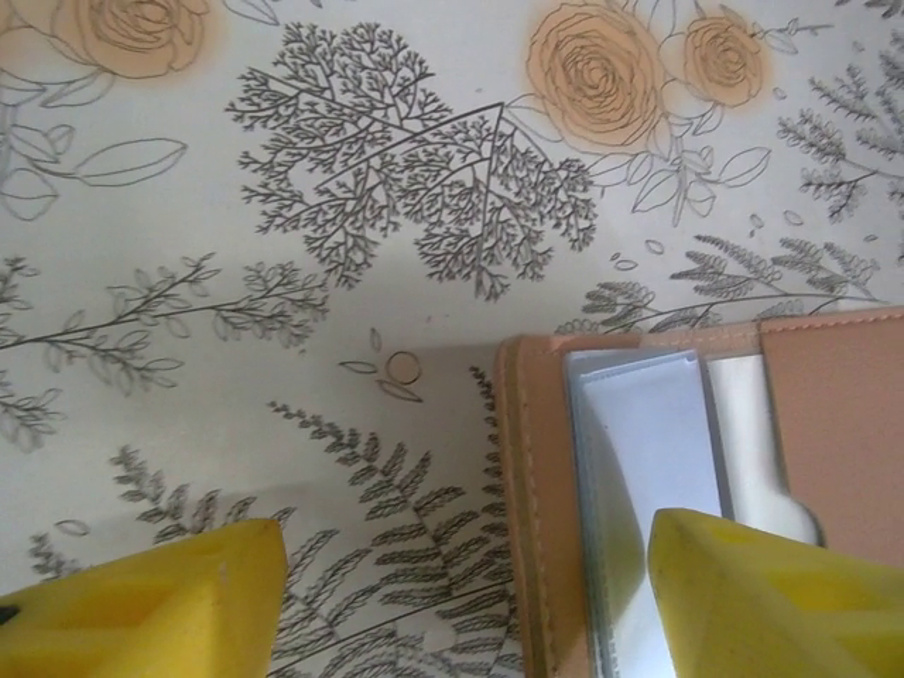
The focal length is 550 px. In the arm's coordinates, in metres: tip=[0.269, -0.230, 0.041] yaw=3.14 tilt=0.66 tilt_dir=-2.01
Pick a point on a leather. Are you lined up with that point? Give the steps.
Leather: pixel (534, 424)
Going straight down, the gripper lands at: (429, 515)
Error right in the picture ≈ 0.016 m
Error up in the picture ≈ 0.019 m
Picture right, in the arm's axes = (cos(yaw), sin(yaw)) = (cos(3.14), sin(3.14)) = (-1.000, 0.002)
Picture up, in the arm's axes = (-sin(yaw), cos(yaw)) = (-0.002, -1.000)
Move = error right * picture right + error up * picture up = 0.016 * (-1.000, 0.002) + 0.019 * (-0.002, -1.000) = (-0.016, -0.019) m
Target = tip + move = (0.269, -0.230) + (-0.016, -0.019) = (0.253, -0.249) m
Length of the move = sqrt((-0.016)^2 + (-0.019)^2) = 0.025 m
Lined up (within 0.02 m)? 0.025 >= 0.02, so no
